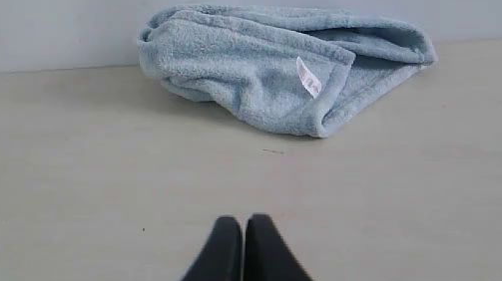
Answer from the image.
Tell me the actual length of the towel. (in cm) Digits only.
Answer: 32.3
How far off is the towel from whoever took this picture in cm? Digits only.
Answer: 56.5
